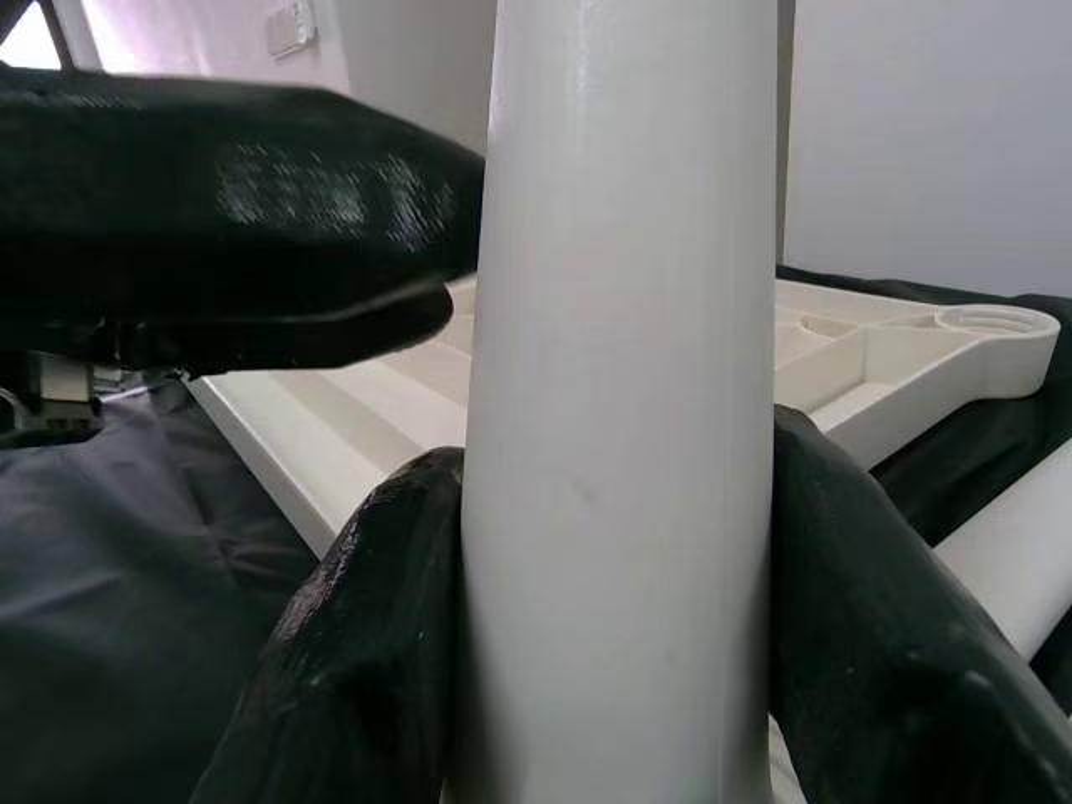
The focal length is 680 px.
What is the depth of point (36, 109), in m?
0.066
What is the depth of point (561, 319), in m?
0.069
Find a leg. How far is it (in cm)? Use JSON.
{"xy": [622, 417], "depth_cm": 6.7}
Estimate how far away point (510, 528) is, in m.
0.069
